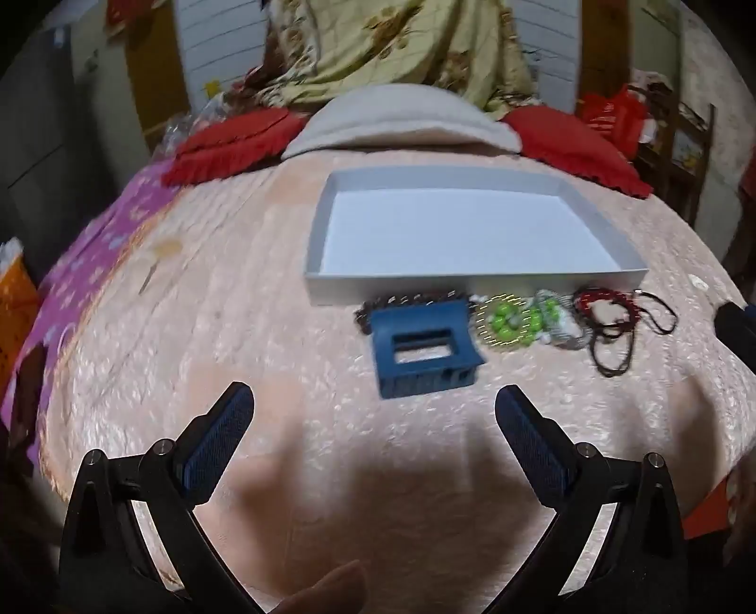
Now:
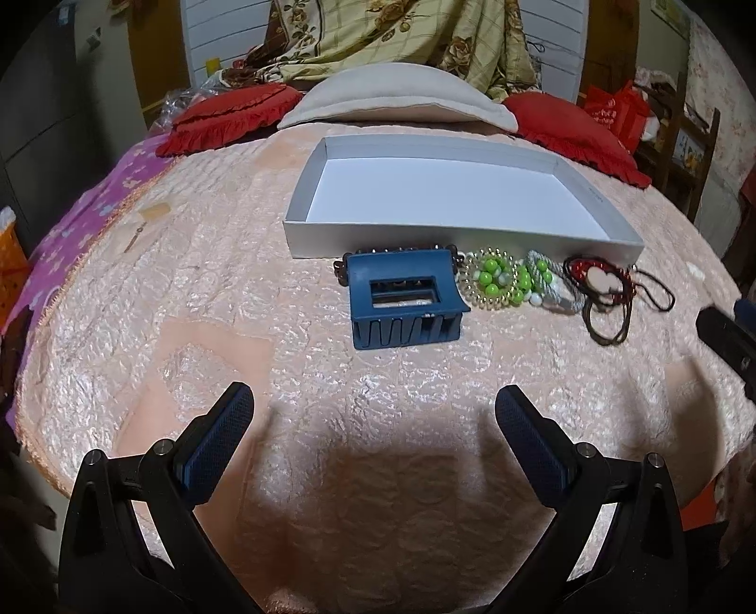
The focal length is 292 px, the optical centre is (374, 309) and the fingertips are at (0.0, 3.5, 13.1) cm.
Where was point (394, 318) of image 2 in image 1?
[417, 374]
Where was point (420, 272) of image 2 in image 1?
[438, 324]
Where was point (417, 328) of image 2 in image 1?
[437, 379]
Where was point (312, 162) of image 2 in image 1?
[323, 201]
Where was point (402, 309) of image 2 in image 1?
[423, 363]
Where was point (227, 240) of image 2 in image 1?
[246, 285]
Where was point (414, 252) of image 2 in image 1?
[432, 306]
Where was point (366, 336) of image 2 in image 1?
[391, 388]
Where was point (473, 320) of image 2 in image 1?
[487, 365]
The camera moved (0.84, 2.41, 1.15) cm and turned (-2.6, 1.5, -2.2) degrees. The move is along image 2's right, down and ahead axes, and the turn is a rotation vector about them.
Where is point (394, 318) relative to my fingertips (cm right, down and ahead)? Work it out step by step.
Match in image 1: (417, 374)
Lens distortion: small
Without the rotation = (417, 374) rotated by (2.6, -1.5, 2.2) degrees = (407, 361)
Shift in y = 361 − 318 = 43 px
Pixels from centre = 361 − 309 = 52 px
Depth = (focal length × move down − pixels from centre × move ahead) / shift = (292 × 2.41 − 52 × 1.15) / 43 = (703.72 − 59.8) / 43 = 643.92 / 43 = 15.0 cm
Right of the camera = (x − centre x) × depth / focal length = (394 − 374) × 15.0 / 292 = 1.0 cm
Down from the camera = (y − centre y) × depth / focal length = (318 − 309) × 15.0 / 292 = 0.5 cm
From the fingertips = (right, down, depth) − fingertips = (1.0, 0.5, 15.0) − (0.0, 3.5, 13.1) = (1.0, -3.0, 1.9) cm
Would the fingertips close on that exact spot? no
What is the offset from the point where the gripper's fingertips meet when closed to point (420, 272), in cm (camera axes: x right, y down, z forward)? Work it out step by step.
Match in image 1: (438, 324)
Lens distortion: small
Without the rotation = (438, 324) rotated by (2.6, -1.5, 2.2) degrees = (430, 313)
Shift in y = 313 − 272 = 41 px
Pixels from centre = 313 − 309 = 4 px
Depth = (focal length × move down − pixels from centre × move ahead) / shift = (292 × 2.41 − 4 × 1.15) / 41 = (703.72 − 4.6) / 41 = 699.12 / 41 = 17.1 cm
Right of the camera = (x − centre x) × depth / focal length = (420 − 374) × 17.1 / 292 = 2.7 cm
Down from the camera = (y − centre y) × depth / focal length = (272 − 309) × 17.1 / 292 = -2.2 cm
From the fingertips = (right, down, depth) − fingertips = (2.7, -2.2, 17.1) − (0.0, 3.5, 13.1) = (2.7, -5.7, 4.0) cm
Would the fingertips close on that exact spot? no
